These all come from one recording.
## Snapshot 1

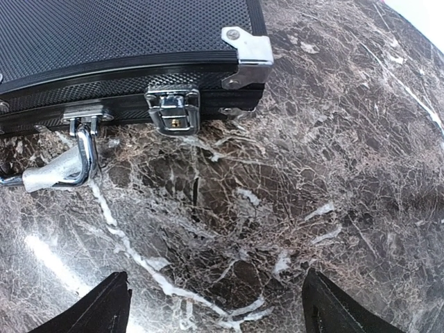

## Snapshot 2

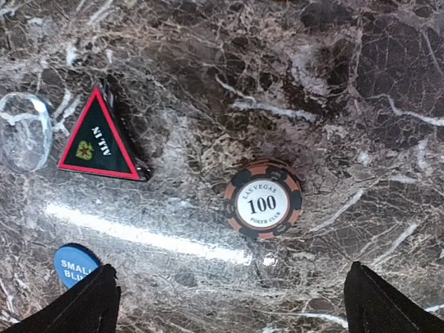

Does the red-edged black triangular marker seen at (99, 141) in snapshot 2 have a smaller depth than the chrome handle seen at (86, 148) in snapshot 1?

Nope

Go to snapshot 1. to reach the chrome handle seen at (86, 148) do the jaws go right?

Nope

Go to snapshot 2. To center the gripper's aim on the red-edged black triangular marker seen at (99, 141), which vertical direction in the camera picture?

Up

